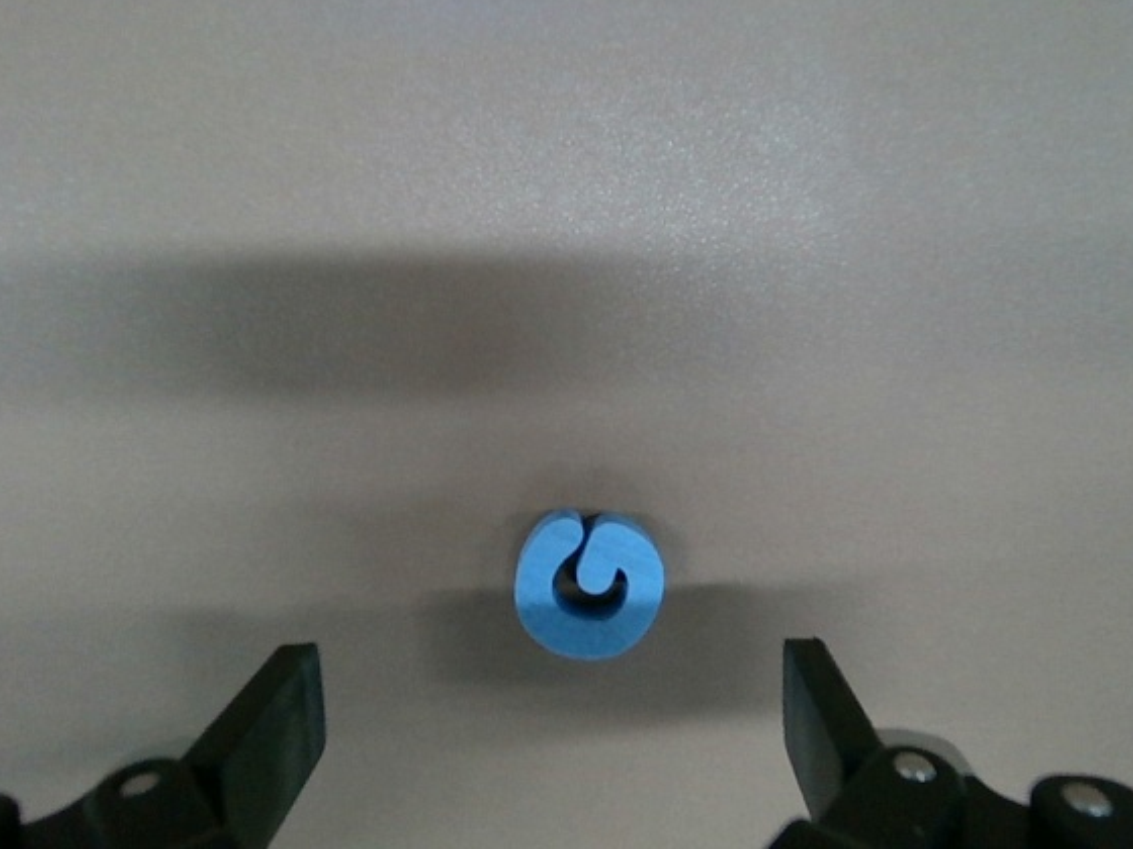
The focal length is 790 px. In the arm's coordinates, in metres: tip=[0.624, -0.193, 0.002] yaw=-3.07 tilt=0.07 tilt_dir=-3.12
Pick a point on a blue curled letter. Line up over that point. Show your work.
Blue curled letter: at (591, 583)
Where the gripper would land: (553, 651)
Gap right in the picture ≈ 0.008 m
Gap up in the picture ≈ 0.015 m
Picture right, in the arm's axes = (cos(yaw), sin(yaw)) = (cos(-3.07), sin(-3.07)) = (-0.997, -0.072)
Picture up, in the arm's axes = (-sin(yaw), cos(yaw)) = (0.072, -0.997)
Move = gap right × picture right + gap up × picture up = 0.008 × (-0.997, -0.072) + 0.015 × (0.072, -0.997) = (-0.007, -0.016) m
Target = tip + move = (0.624, -0.193) + (-0.007, -0.016) = (0.617, -0.209) m
Length of the move = √((-0.007)² + (-0.016)²) = 0.017 m
Lined up before moving (within 0.02 m)? 0.017 < 0.02, so yes
